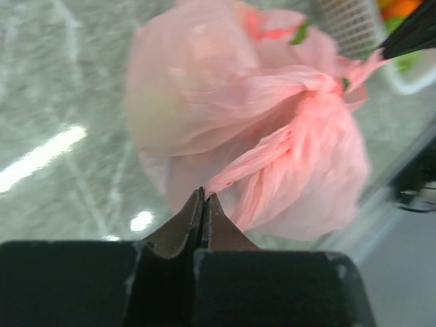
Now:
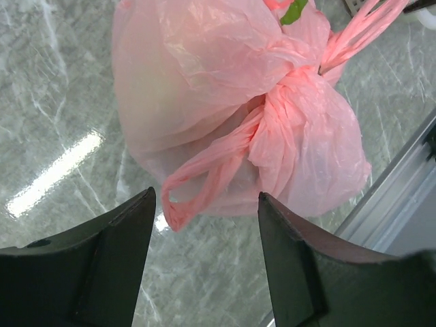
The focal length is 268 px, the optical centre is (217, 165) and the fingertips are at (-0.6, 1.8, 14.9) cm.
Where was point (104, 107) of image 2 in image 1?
[109, 119]
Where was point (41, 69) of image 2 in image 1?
[58, 77]
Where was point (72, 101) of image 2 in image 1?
[82, 110]
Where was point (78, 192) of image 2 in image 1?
[73, 194]
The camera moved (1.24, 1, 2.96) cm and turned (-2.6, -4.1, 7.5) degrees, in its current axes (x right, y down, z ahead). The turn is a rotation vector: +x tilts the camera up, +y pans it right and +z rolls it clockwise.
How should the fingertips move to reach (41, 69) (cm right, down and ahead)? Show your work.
In image 1: (58, 77)
Lens distortion: small
Without the rotation = (58, 77) rotated by (2.6, 4.1, -7.5) degrees = (70, 87)
Parallax in x = 70 - 41 = 29 px
Pixels from centre = 70 - 217 = -147 px
Depth = (focal length * move right - pixels from centre * move ahead) / parallax = (268 * 1.24 - (-147) * 2.96) / 29 = (332.32 - (-435.12)) / 29 = 767.44 / 29 = 26.5 cm
Right of the camera: about -17.7 cm
Down from the camera: about -9.6 cm
Offset = (right, down, depth) - fingertips = (-17.7, -9.6, 26.5) - (-0.6, 1.8, 14.9) = (-17.1, -11.4, 11.6) cm
If I closed now, would that point be between the fingertips? no
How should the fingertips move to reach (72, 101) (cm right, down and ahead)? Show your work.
In image 1: (82, 110)
Lens distortion: small
Without the rotation = (82, 110) rotated by (2.6, 4.1, -7.5) degrees = (98, 116)
Parallax in x = 98 - 72 = 26 px
Pixels from centre = 98 - 217 = -119 px
Depth = (focal length * move right - pixels from centre * move ahead) / parallax = (268 * 1.24 - (-119) * 2.96) / 26 = (332.32 - (-352.24)) / 26 = 684.56 / 26 = 26.3 cm
Right of the camera: about -14.4 cm
Down from the camera: about -6.3 cm
Offset = (right, down, depth) - fingertips = (-14.4, -6.3, 26.3) - (-0.6, 1.8, 14.9) = (-13.8, -8.1, 11.4) cm
If I closed now, would that point be between the fingertips? no
